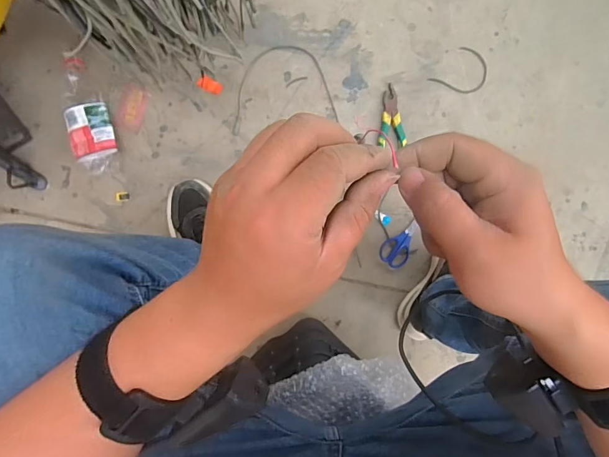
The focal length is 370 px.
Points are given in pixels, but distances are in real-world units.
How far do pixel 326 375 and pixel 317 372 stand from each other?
1.2cm

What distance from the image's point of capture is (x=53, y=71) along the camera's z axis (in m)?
0.74

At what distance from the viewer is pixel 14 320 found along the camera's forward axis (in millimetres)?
269

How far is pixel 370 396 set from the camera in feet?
1.62

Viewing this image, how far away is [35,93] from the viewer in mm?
751

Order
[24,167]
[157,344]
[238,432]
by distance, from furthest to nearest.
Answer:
[24,167] → [238,432] → [157,344]

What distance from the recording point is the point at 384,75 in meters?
0.77

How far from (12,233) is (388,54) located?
709 mm

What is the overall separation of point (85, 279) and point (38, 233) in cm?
5.2

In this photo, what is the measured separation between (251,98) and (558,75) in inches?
26.96

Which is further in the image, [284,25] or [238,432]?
[284,25]

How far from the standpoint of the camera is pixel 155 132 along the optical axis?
0.75 metres

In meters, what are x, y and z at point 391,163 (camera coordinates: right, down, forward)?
(0.049, -0.036, 0.202)

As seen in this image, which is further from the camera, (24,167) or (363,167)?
(24,167)

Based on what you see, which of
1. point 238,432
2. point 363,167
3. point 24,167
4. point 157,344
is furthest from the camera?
point 24,167

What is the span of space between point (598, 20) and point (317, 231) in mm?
1011

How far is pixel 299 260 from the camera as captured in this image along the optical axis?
0.564ft

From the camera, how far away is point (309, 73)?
0.76 m

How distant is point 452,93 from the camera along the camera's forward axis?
0.77 metres

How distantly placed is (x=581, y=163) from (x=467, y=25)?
0.40 metres

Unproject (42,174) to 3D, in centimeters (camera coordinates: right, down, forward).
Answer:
(-48.1, -10.0, 75.2)

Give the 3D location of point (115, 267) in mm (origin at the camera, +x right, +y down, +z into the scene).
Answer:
(-166, 35, 353)
